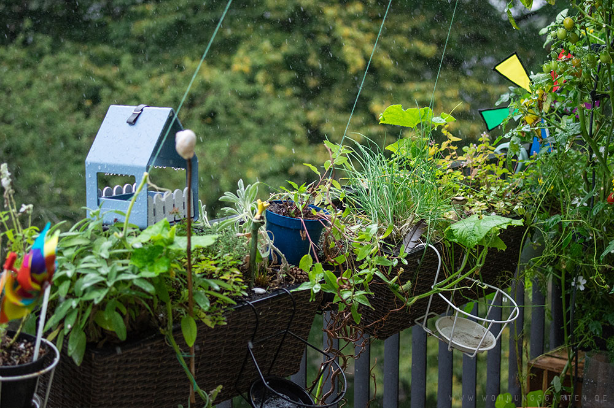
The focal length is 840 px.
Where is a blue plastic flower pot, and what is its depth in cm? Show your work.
Location: (293, 234)
Edges: (266, 225), (317, 242)
Size in pixels = √((317 − 266)² + (242 − 225)²) = 54 px
Physical size ≈ 11.0 cm
Depth = focal length × physical size / size in pixels = 840 × 11.0 / 54 = 171.1 cm
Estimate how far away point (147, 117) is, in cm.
162.4
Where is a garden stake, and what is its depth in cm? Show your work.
Location: (188, 155)
Edges: (186, 129), (193, 402)
Size in pixels = √((193 − 186)² + (402 − 129)²) = 273 px
Physical size ≈ 42.3 cm
Depth = focal length × physical size / size in pixels = 840 × 42.3 / 273 = 130.2 cm
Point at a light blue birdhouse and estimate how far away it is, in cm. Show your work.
Location: (136, 157)
Edges: (129, 106), (145, 226)
Size in pixels = √((145 − 129)² + (226 − 106)²) = 121 px
Physical size ≈ 23.4 cm
Depth = focal length × physical size / size in pixels = 840 × 23.4 / 121 = 162.4 cm
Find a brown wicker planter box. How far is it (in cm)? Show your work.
Location: (423, 283)
Edges: (361, 319), (520, 243)
Size in pixels = √((520 − 361)² + (319 − 243)²) = 176 px
Physical size ≈ 40.5 cm
Depth = focal length × physical size / size in pixels = 840 × 40.5 / 176 = 193.3 cm
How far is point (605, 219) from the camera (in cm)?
224.1
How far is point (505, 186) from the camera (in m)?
2.32
